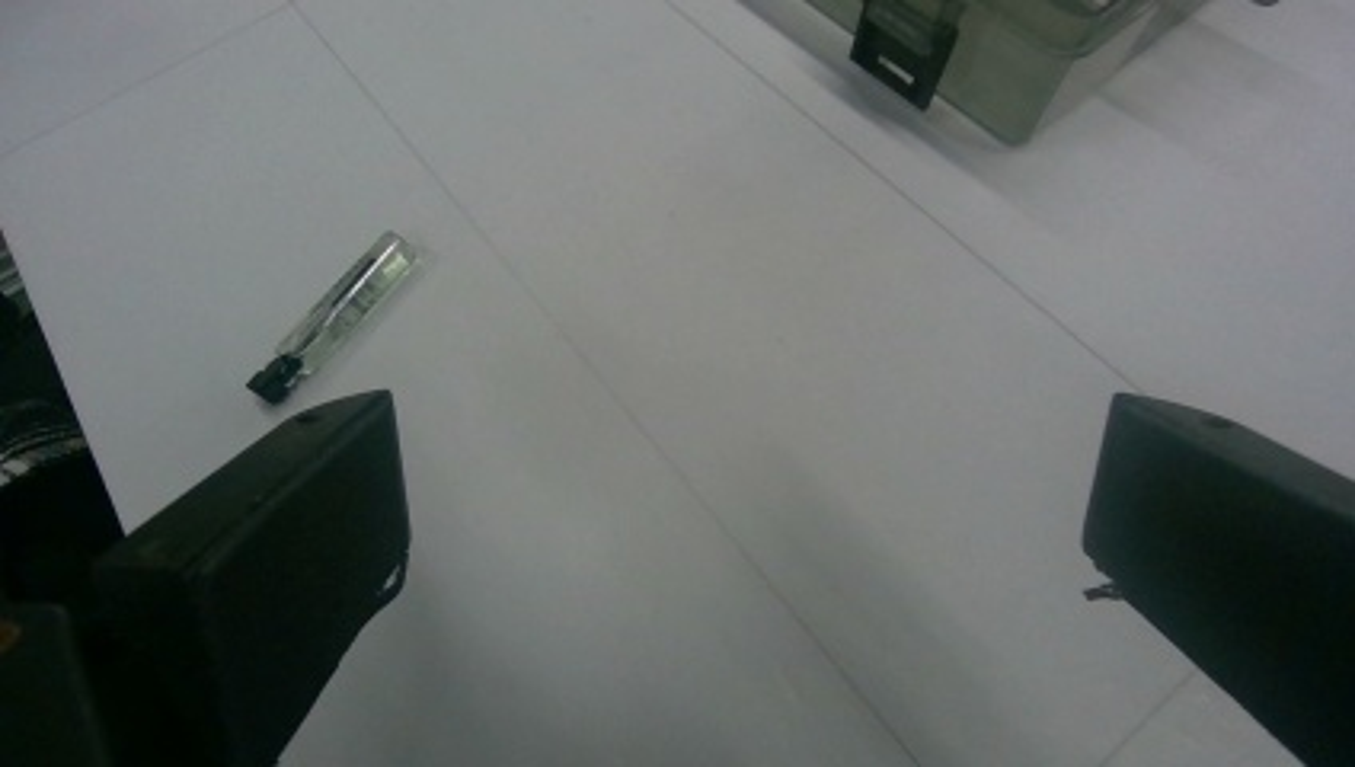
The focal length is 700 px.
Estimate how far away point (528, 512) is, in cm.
15.5
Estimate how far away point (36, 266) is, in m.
0.193
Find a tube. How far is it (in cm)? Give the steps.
Pixel: (333, 317)
Edges: (260, 395), (408, 240)
Size in pixels = √((408 − 260)² + (395 − 240)²) = 214 px
True size ≈ 5.3 cm
Distance from the camera = focal length × true size ÷ size in pixels = 700 × 5.3 ÷ 214 = 17.3 cm
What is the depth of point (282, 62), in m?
0.219
